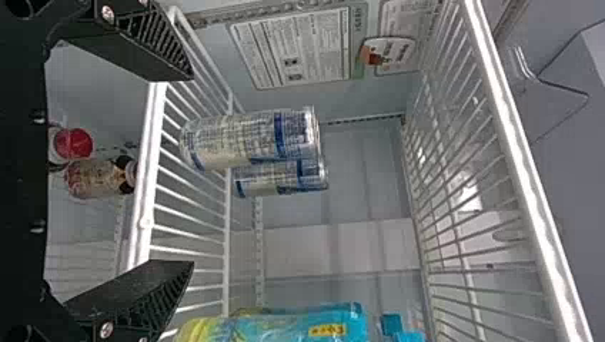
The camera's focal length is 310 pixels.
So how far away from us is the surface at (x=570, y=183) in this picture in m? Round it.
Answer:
0.43 m
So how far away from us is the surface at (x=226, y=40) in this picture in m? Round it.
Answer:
0.38 m
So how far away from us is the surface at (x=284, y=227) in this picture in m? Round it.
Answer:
0.58 m
